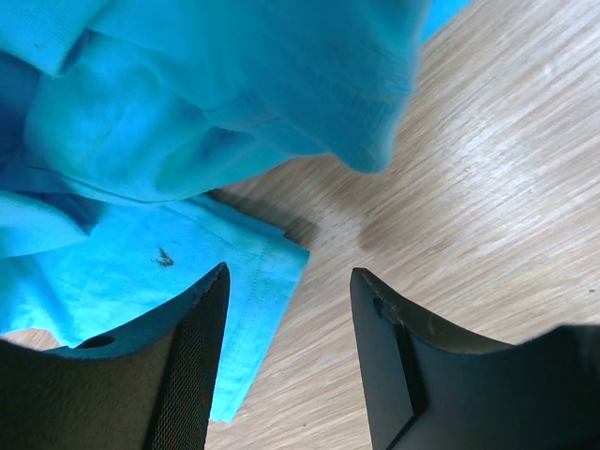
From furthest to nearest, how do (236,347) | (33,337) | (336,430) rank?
(33,337) → (336,430) → (236,347)

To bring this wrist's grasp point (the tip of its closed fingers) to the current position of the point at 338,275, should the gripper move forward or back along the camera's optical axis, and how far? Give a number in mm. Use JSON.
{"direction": "forward", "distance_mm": 21}

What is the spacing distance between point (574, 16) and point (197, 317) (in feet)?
0.452

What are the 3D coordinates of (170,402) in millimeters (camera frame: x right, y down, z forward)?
(-27, 36, 76)

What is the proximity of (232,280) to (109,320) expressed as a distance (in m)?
0.093

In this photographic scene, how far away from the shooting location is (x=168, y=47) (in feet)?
0.341

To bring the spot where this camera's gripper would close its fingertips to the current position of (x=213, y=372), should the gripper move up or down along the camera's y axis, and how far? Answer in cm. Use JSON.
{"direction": "down", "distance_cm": 2.8}

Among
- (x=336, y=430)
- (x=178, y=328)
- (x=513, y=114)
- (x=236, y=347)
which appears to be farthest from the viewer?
(x=336, y=430)

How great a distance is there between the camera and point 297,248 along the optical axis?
162 millimetres

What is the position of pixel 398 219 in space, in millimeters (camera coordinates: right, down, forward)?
(40, -3, 150)

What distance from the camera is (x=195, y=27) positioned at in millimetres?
99

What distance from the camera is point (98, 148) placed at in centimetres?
13.1

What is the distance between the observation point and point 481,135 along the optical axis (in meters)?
0.128

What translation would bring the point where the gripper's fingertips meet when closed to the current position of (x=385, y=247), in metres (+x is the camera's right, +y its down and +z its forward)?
(0.040, -0.009, 0.008)

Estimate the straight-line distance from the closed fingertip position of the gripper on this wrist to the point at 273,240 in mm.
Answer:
20

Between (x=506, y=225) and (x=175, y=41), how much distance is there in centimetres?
13.1

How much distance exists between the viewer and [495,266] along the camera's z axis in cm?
15.0

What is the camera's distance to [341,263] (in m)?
0.167

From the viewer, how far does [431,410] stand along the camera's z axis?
0.212 feet

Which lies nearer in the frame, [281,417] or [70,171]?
[70,171]

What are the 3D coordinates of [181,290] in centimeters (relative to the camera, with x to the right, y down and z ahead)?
(-6.2, 3.3, 19.2)

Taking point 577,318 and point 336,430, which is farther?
point 336,430

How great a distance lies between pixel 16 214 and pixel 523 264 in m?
0.207

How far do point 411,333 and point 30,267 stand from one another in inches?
8.18

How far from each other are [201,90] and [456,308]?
13.8 cm

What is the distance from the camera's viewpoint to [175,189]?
14.1 cm

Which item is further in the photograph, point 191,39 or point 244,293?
point 244,293
